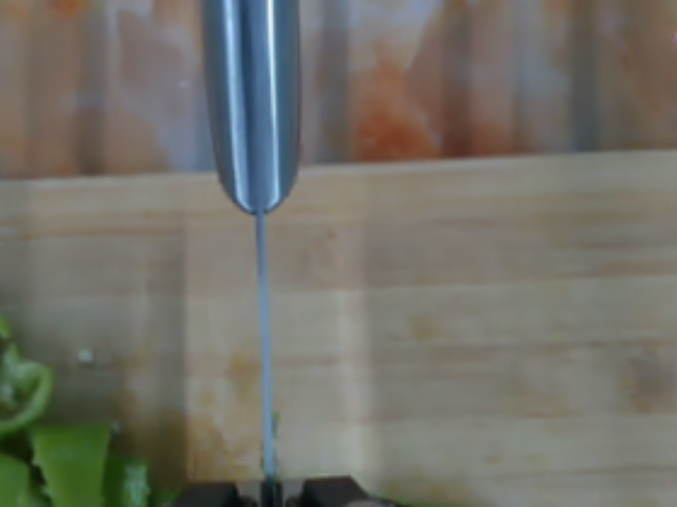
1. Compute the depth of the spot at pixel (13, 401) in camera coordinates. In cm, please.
around 31.9 cm
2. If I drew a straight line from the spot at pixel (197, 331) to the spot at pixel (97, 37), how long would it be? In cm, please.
around 10.5 cm
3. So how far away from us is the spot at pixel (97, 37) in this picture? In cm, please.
around 35.7 cm
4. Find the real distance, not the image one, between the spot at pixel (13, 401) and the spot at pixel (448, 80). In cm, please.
around 16.9 cm
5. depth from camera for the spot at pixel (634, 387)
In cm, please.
around 33.2 cm
